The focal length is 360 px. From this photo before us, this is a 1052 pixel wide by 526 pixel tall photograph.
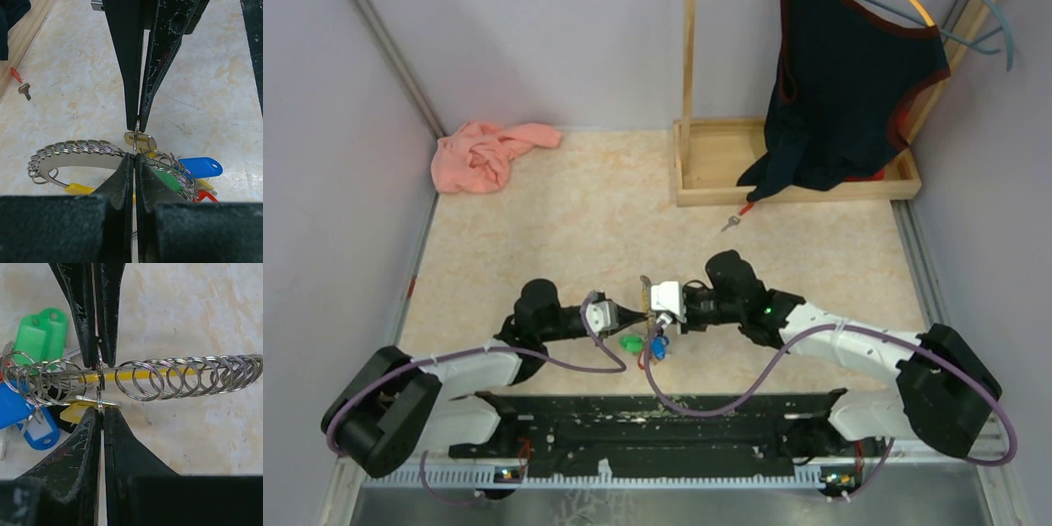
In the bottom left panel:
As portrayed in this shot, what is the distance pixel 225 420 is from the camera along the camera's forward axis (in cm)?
30.3

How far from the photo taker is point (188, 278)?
1.006 ft

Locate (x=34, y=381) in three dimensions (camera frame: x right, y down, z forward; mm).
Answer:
(-46, -6, 164)

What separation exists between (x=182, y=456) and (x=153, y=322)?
110 millimetres

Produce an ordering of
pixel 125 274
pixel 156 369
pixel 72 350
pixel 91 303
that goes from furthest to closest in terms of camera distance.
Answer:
pixel 125 274 → pixel 72 350 → pixel 156 369 → pixel 91 303

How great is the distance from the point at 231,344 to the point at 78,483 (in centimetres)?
26.9

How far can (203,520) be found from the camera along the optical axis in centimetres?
3.3

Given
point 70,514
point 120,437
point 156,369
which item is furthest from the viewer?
point 156,369

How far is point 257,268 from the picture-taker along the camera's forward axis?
33.7cm

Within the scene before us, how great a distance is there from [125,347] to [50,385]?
126 mm

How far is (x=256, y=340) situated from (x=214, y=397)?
7.2 cm

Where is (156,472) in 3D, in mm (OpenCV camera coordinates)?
(6, 18, 83)

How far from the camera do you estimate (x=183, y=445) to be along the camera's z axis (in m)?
0.286

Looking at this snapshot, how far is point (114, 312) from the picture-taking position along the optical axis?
13.2 cm

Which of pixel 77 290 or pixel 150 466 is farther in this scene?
pixel 77 290

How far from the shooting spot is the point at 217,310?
1.029 ft

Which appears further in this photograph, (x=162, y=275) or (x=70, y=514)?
(x=162, y=275)

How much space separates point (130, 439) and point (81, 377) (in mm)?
58

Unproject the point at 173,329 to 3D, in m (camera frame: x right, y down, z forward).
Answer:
(0.035, -0.055, 0.295)

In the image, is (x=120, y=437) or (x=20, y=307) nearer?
(x=120, y=437)

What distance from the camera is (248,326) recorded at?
32.4 centimetres

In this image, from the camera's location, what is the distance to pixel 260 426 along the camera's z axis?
1.034 feet

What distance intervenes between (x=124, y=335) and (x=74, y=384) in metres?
0.128
